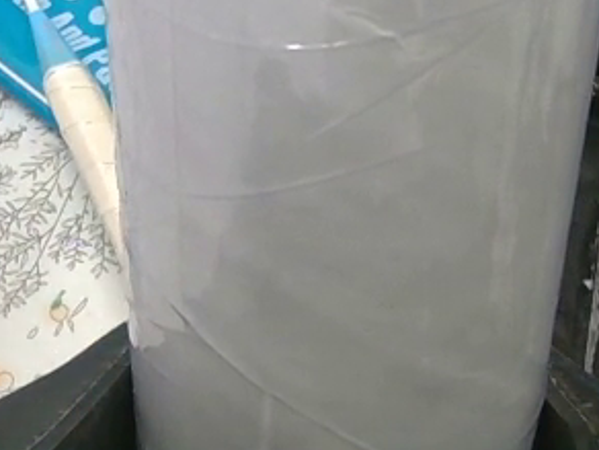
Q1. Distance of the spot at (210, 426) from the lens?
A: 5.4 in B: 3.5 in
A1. B

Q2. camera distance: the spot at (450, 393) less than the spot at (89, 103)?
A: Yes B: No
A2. A

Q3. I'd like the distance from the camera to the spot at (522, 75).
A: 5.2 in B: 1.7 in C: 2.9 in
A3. C

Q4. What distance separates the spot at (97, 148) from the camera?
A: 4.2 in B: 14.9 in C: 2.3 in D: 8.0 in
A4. B

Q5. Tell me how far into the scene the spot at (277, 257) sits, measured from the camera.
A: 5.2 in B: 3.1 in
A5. B

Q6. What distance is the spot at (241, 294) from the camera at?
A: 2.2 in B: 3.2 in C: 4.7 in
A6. B

